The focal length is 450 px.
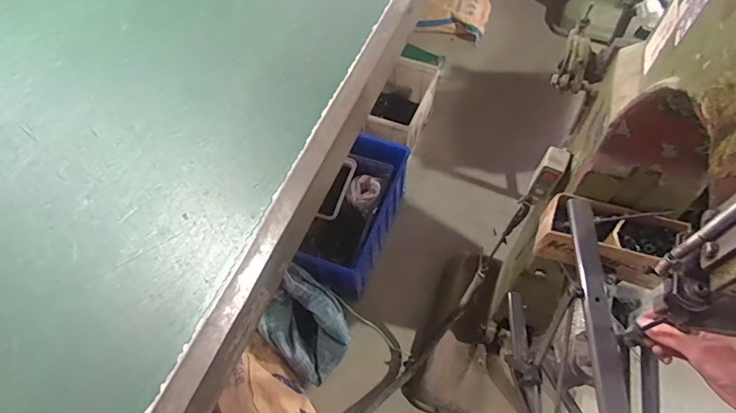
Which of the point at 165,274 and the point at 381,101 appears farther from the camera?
the point at 381,101

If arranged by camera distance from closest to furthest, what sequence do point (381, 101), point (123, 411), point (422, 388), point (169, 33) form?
point (123, 411)
point (169, 33)
point (422, 388)
point (381, 101)

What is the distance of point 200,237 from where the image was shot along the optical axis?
0.786m

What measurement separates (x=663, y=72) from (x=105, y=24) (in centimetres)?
119.6

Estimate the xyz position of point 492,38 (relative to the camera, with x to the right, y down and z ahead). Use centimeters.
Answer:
(58.4, -78.9, 211.4)

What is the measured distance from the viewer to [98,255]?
772mm

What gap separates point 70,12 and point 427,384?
1369 mm

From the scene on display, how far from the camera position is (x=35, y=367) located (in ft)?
2.224

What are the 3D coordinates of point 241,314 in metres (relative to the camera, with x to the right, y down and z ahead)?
(-0.202, 0.173, 0.715)

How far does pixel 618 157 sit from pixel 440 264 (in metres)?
1.025

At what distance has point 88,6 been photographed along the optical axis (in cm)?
113.8

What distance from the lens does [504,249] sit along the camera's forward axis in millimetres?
1486

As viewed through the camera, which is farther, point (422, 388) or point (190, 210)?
point (422, 388)

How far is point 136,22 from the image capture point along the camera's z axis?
112.4 cm

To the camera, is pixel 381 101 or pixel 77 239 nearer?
pixel 77 239

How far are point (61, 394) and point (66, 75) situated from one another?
2.346 ft

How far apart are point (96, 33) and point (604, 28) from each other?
2.018 m

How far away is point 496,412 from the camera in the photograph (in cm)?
124.1

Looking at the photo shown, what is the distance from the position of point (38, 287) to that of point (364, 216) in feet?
3.050

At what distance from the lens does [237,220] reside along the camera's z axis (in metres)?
0.801

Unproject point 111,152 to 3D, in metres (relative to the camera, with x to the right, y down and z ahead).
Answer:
(-0.511, -0.107, 0.898)

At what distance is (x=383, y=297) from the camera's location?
157.6 centimetres

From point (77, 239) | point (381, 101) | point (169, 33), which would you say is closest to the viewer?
point (77, 239)
